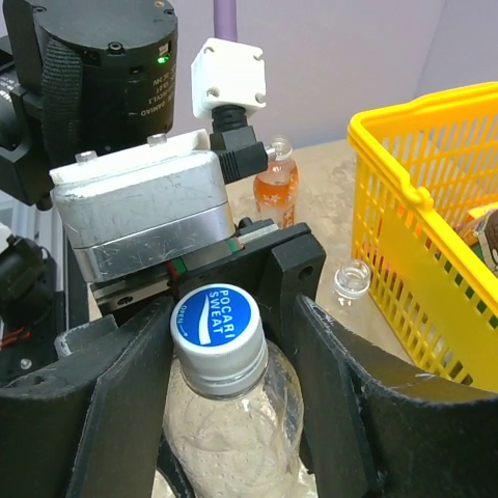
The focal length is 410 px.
<question>If this photo were rotated 180 degrees, which would then sit nearer the bottom edge, the wet bottle seen at column 233, row 402 or the orange bottle seen at column 275, row 186?</question>
<answer>The orange bottle.</answer>
<question>Would the orange bottle seen at column 275, row 186 take up more of the picture if it were relocated to the cap seen at column 218, row 332's position?</question>
<answer>Yes.</answer>
